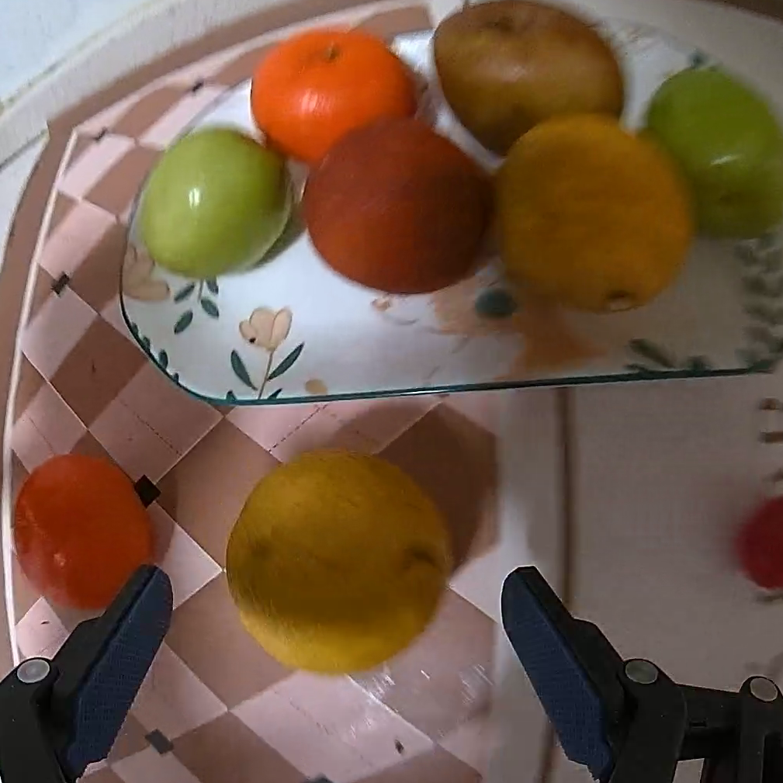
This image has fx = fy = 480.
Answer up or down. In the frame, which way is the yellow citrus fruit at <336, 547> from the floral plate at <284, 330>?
down
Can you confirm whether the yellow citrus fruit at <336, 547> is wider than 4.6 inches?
No.
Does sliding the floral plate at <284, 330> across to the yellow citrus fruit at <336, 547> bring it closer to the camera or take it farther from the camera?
closer
